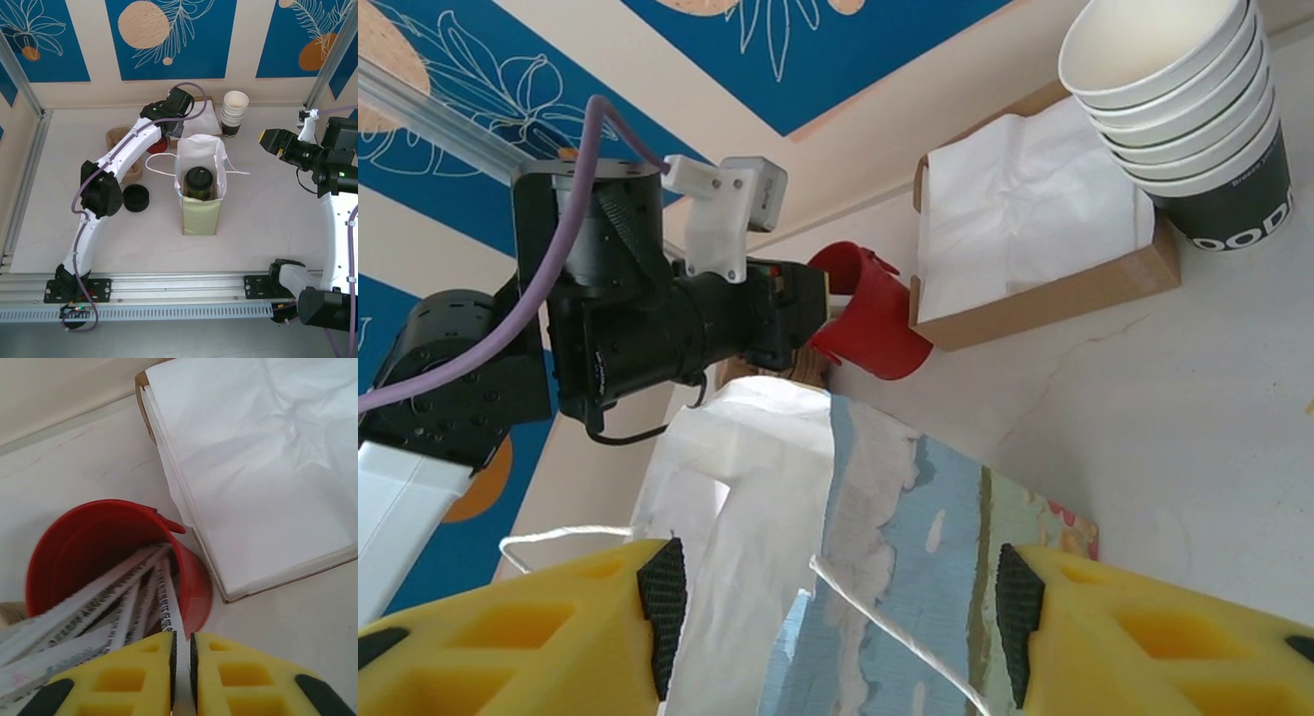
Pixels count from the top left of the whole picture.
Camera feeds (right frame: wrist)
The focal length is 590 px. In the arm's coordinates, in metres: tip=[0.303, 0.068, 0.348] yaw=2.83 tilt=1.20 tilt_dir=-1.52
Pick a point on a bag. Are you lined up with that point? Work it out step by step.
Bag: at (956, 537)
Spot straight below the gripper: (1283, 694)
Offset right in the picture: about -0.082 m
Offset up in the picture: about 0.060 m
Picture right, in the arm's axes = (cos(yaw), sin(yaw)) = (cos(2.83), sin(2.83)) = (-0.952, 0.307)
Picture up, in the arm's axes = (-sin(yaw), cos(yaw)) = (-0.307, -0.952)
Move = offset right * picture right + offset up * picture up = -0.082 * (-0.952, 0.307) + 0.060 * (-0.307, -0.952) = (0.060, -0.082) m
Goal = tip + move = (0.303, 0.068) + (0.060, -0.082) = (0.363, -0.014) m
Length of the move = sqrt(0.060^2 + (-0.082)^2) = 0.102 m
Lined up (within 0.02 m)? 0.102 >= 0.02, so no
